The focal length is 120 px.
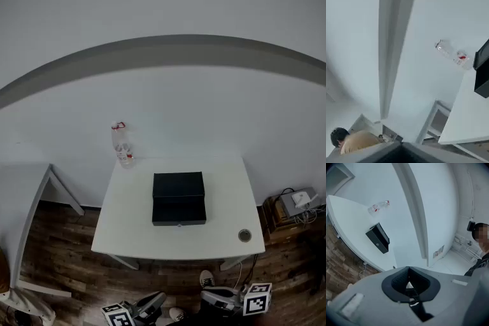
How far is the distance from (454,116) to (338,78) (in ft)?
8.92

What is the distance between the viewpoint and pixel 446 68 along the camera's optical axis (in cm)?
93.2

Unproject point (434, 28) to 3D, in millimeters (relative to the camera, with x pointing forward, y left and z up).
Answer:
(753, -185, 358)

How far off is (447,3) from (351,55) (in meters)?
1.18

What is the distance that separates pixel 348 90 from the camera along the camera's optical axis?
2.79m

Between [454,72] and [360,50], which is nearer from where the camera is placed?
[454,72]

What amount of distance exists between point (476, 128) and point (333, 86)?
342.5 centimetres

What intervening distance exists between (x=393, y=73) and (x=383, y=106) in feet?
3.79

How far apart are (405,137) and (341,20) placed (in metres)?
3.16

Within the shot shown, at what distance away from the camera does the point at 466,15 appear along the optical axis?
0.59m

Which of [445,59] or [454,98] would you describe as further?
[454,98]

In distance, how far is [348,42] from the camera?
1.16 m

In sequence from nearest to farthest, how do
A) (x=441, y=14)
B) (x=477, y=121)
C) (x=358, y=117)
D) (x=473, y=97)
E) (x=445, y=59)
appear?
1. (x=477, y=121)
2. (x=473, y=97)
3. (x=441, y=14)
4. (x=445, y=59)
5. (x=358, y=117)

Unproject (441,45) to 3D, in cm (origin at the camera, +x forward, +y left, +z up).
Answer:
(77.5, -23.4, 25.0)

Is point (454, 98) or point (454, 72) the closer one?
point (454, 72)

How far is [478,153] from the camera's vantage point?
0.49 m

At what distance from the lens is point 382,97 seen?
6.420 ft

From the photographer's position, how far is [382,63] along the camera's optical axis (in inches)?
46.94

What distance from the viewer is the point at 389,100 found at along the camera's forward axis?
211.2 centimetres

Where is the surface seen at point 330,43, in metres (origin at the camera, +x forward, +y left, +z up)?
(1.456, 1.107, 0.557)

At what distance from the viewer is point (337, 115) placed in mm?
3088

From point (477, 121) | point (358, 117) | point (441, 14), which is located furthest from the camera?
point (358, 117)

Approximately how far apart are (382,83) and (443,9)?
1.14m
